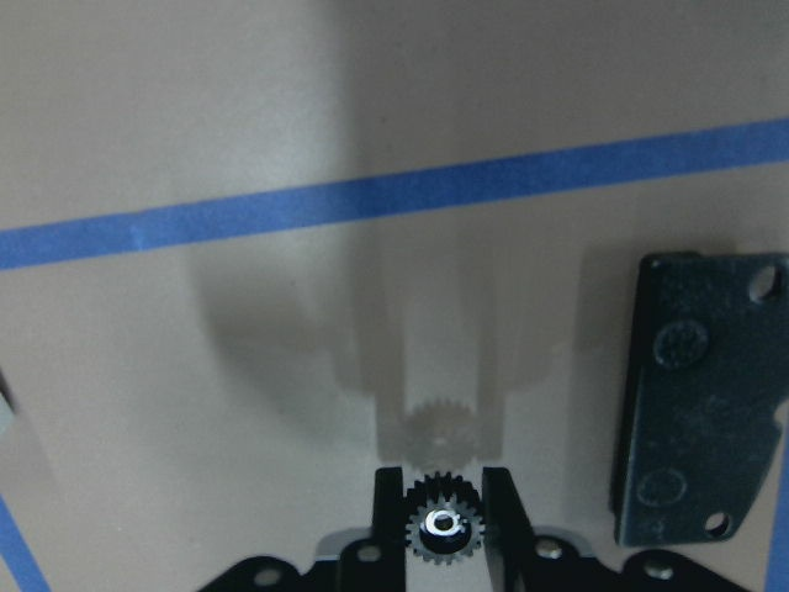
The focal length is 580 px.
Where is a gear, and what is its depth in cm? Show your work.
Position in the image: (445, 529)
Edges: (444, 475), (444, 563)
Size in the image = 563 - 475 = 88 px
Physical size: about 2.3 cm
Distance = focal length * physical size / size in the image = 580 * 2.3 / 88 = 15.2 cm
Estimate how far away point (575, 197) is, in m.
0.14
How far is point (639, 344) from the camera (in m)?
0.15
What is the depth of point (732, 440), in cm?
15.9
